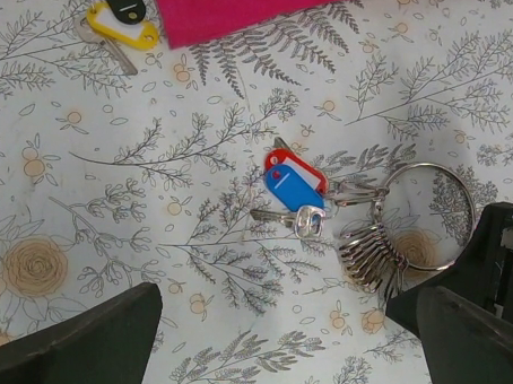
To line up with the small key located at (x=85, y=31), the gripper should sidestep left.
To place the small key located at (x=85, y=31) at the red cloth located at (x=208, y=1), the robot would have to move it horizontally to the right in the image.
